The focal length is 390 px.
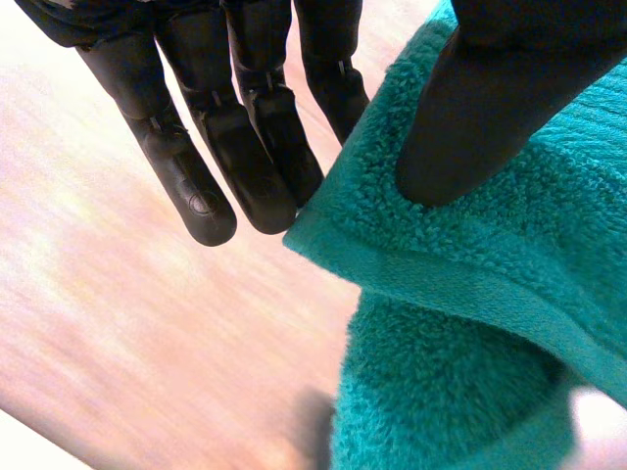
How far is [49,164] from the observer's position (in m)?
0.496

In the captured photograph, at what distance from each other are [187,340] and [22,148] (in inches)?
12.94

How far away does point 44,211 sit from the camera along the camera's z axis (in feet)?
1.627

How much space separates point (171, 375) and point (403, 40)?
23.00 inches

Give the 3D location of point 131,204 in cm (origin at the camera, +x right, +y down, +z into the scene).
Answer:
(-24.4, -4.6, 51.2)

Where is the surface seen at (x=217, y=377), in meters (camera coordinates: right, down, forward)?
(-0.136, 0.194, 0.534)

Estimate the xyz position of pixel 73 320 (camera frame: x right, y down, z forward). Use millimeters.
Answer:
(-318, 109, 504)

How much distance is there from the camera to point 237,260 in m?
0.535

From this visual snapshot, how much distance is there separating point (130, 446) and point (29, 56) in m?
0.531

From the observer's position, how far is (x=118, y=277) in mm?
511

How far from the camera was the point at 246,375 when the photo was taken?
54.0cm

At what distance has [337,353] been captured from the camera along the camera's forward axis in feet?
1.830

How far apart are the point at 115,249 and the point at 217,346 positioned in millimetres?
189

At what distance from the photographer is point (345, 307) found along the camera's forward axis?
0.559 metres

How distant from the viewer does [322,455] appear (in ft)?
1.825

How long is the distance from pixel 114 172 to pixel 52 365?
26.7 cm

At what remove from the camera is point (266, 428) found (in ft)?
1.790

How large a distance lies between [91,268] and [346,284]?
34.6 centimetres
